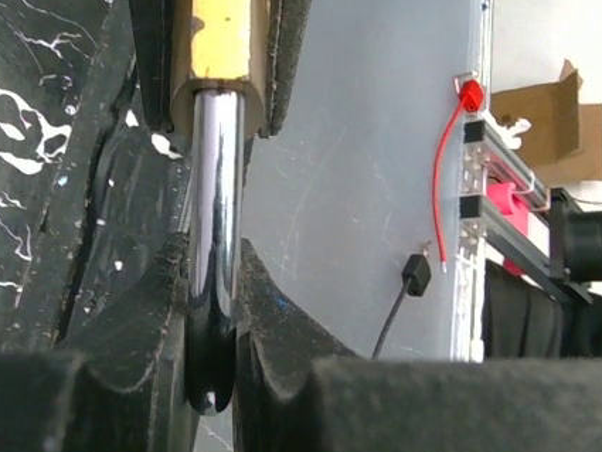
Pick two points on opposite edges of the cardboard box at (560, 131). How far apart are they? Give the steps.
Actual size ~ 37.1 cm
Edge pixels: (532, 87), (591, 178)
Apparent size = sqrt((591 - 532)**2 + (178 - 87)**2) = 108 px
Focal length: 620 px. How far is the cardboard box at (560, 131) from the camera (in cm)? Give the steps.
Distance = focal length * actual size / apparent size = 620 * 37.1 / 108 = 213.0 cm
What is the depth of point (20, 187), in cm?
34.6
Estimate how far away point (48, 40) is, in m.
0.372
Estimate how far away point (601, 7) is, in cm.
230.1
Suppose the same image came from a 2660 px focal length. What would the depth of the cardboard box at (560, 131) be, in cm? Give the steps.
Distance = focal length * actual size / apparent size = 2660 * 37.1 / 108 = 913.8 cm
